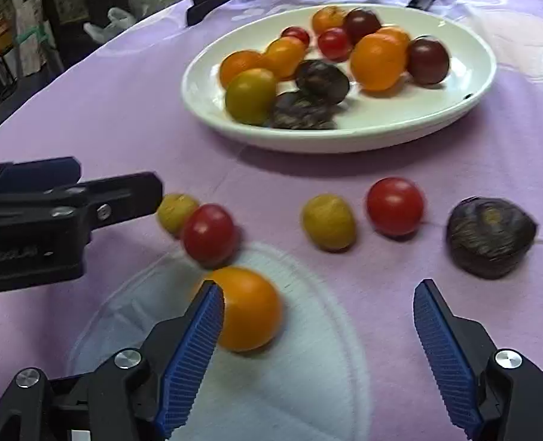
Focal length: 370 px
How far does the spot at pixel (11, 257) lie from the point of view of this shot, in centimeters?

8.1

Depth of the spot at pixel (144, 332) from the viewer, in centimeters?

17.8

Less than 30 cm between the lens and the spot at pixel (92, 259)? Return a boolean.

True

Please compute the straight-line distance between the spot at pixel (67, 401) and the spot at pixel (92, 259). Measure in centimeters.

16.3

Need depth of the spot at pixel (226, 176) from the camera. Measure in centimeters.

24.1

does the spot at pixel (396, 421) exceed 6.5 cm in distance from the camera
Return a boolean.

True

